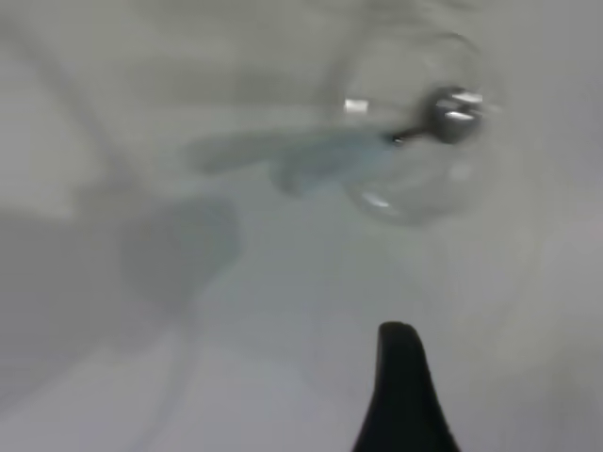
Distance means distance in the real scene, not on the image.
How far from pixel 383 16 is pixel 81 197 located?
0.481 ft

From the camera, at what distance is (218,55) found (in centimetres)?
20.5

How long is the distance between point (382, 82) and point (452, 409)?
17.8cm

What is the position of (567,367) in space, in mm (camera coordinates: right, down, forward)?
(169, 88, 380)

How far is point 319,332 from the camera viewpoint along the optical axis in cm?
25.0

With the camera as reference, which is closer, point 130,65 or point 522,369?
point 130,65

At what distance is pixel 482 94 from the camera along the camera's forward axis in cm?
29.3

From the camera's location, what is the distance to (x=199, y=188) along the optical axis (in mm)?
207

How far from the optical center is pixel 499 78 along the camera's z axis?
299mm

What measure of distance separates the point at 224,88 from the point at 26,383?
0.118 meters

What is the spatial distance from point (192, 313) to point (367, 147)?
104 millimetres

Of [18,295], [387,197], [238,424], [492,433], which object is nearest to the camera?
[18,295]

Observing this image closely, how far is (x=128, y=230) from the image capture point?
7.63 inches

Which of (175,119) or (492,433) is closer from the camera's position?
(175,119)

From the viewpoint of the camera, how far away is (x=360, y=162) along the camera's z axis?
0.251 meters

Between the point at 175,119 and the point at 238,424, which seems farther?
the point at 238,424

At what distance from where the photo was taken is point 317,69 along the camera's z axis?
0.757 ft

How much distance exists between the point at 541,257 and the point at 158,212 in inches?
9.44

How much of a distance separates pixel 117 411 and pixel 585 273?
30.4 cm

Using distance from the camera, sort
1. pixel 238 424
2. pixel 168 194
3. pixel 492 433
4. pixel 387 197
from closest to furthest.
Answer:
pixel 168 194 → pixel 238 424 → pixel 387 197 → pixel 492 433

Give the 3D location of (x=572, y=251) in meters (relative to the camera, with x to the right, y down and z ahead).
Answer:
(0.165, 0.012, 0.364)

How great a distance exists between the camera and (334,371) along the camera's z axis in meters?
0.258

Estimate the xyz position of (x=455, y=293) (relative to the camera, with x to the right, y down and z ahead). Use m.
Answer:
(0.077, 0.032, 0.302)
